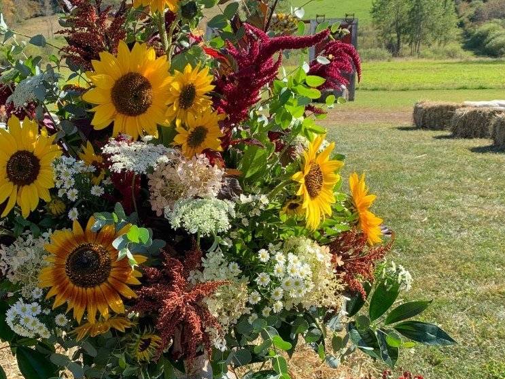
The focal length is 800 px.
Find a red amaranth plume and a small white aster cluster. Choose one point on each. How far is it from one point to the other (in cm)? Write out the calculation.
Red amaranth plume: pixel (251, 69), depth ≈ 119.3 cm
Small white aster cluster: pixel (295, 278), depth ≈ 120.8 cm
Difference in the image plane ≈ 31.9 cm
Depth difference = 120.8 - 119.3 = 1.5 cm
Straight-line distance = √(difference in the image plane² + depth difference²) = √(31.9² + 1.5²) = 31.9 cm
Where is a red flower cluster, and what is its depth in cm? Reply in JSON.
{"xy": [179, 305], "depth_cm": 113.7}
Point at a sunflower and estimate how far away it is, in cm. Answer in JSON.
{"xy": [89, 271], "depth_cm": 116.9}
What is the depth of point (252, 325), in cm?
122.6
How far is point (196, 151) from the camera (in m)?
1.213
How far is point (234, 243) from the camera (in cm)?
127.9
